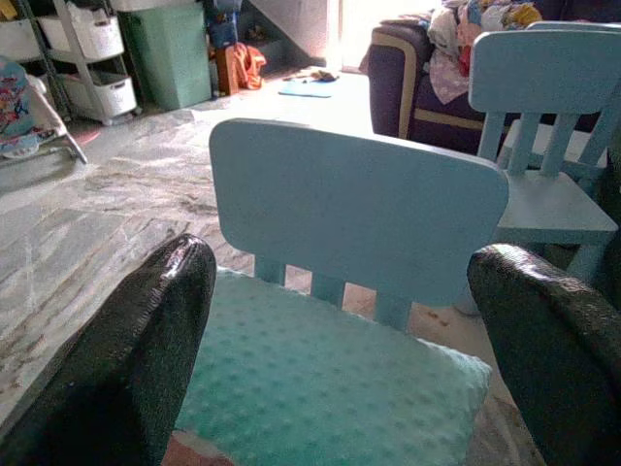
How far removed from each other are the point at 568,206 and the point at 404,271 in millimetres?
749

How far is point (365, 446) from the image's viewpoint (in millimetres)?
360

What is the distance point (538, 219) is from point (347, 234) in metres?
0.677

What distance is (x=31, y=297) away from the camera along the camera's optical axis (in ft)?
3.905

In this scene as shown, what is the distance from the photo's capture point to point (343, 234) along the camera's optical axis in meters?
0.518

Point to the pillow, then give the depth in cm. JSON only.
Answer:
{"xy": [320, 389], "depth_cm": 39.7}

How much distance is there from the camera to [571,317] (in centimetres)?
6.7

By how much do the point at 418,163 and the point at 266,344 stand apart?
10.37 inches

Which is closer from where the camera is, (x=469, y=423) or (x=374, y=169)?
(x=469, y=423)

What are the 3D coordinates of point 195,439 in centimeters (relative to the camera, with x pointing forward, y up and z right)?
(41.5, -22.5, -12.1)

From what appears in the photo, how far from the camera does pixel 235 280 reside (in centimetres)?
54.4

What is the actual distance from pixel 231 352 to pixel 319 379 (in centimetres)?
10.1

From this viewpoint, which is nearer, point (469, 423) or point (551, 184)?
point (469, 423)

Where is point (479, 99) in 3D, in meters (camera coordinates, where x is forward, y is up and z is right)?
(1.046, 0.332, 0.446)

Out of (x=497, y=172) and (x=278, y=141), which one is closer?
(x=497, y=172)

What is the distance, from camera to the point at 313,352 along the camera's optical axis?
431mm

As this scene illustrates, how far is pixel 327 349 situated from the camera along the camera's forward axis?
1.432 feet

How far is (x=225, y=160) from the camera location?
543 mm
